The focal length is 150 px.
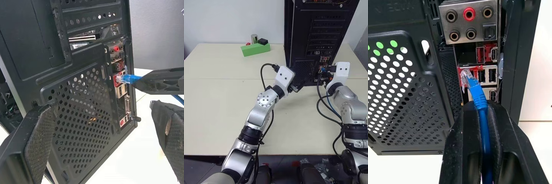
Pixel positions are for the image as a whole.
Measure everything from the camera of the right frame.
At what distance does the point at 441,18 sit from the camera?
97mm

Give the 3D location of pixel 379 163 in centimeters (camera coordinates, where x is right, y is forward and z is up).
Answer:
(-11.1, 20.9, -9.9)

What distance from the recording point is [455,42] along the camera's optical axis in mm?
107

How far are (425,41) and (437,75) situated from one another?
28mm

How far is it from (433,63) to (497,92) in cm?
6.2

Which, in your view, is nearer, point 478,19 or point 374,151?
point 478,19

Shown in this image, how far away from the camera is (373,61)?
11.6cm

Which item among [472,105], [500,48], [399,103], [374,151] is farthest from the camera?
[374,151]

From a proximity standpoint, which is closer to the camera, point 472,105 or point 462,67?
point 472,105

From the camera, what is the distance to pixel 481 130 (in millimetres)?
72

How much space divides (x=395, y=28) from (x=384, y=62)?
0.03 meters

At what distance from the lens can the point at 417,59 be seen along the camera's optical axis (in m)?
0.11

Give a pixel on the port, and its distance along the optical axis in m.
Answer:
[482, 76], 0.126 m

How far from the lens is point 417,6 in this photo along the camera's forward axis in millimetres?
91

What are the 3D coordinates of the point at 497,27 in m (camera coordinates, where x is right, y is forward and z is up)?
(0.025, 0.099, 0.043)

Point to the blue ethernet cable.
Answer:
(478, 100)

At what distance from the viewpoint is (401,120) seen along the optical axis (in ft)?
0.53

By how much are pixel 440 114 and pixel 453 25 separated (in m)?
0.09

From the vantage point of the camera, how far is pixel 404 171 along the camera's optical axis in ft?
0.64
